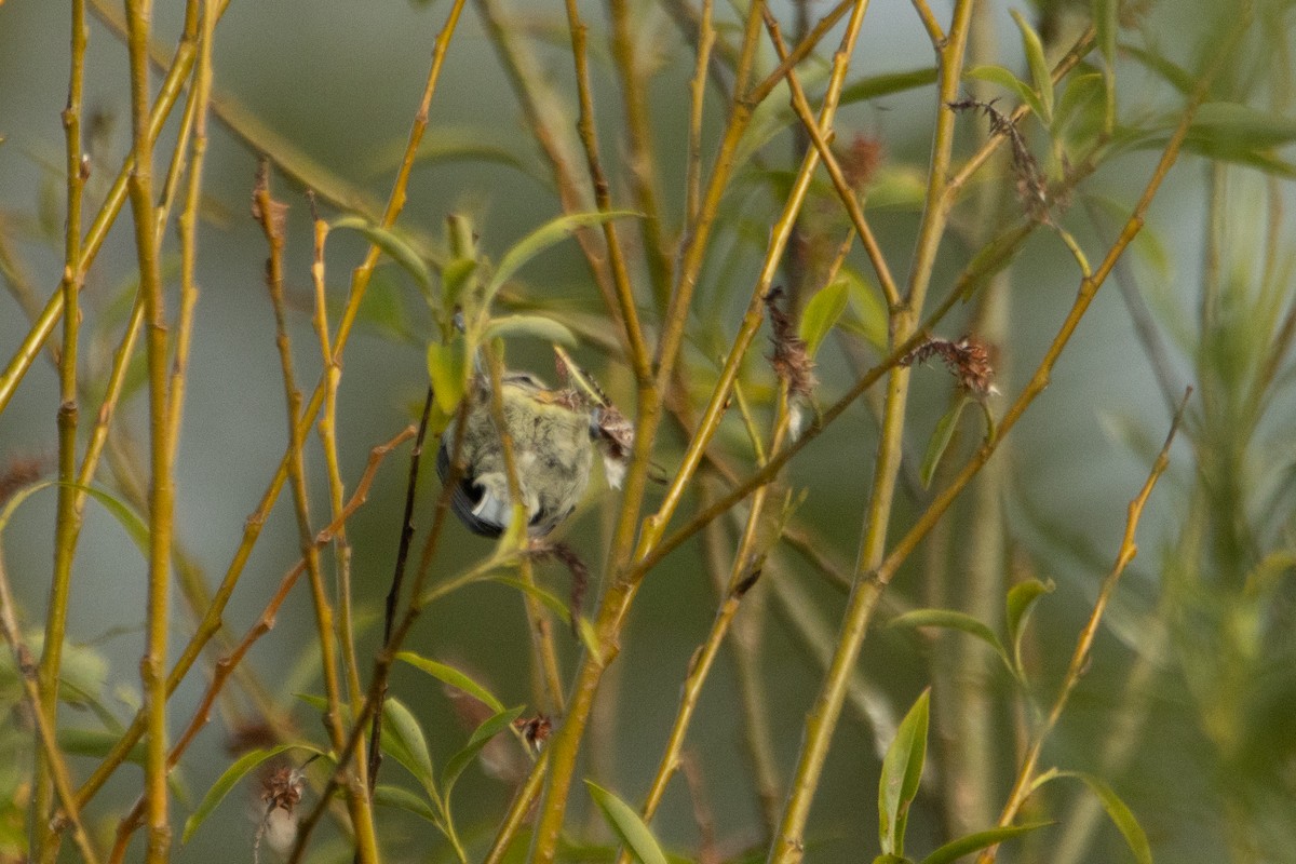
[request] Give your best guess for how wide the small bird @ <536, 448> is.
[reply] 6.3 centimeters
[request] Give your best guess for how wide the narrow pointed leaf @ <902, 777> is.
[reply] 1.3 centimeters
[request] Give your best guess for how wide the dark thin stick @ <396, 595> is.
[reply] 0.3 centimeters
